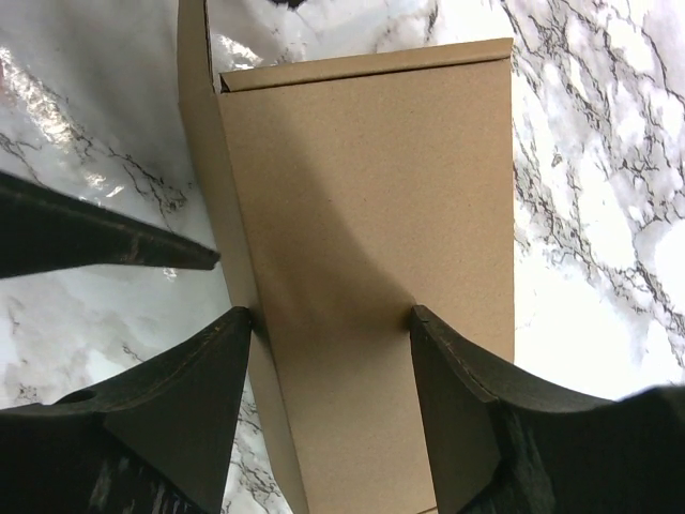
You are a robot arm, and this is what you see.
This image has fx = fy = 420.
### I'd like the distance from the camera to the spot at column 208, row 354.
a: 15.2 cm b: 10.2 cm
b

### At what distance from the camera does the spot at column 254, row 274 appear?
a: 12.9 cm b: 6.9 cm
a

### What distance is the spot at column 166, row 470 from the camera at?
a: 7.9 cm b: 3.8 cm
a

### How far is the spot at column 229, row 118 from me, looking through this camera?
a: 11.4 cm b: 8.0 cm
a

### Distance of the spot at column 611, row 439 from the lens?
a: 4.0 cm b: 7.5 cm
a

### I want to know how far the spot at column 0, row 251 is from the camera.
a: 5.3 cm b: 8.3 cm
a

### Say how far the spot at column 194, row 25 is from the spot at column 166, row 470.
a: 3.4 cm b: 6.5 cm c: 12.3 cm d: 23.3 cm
c

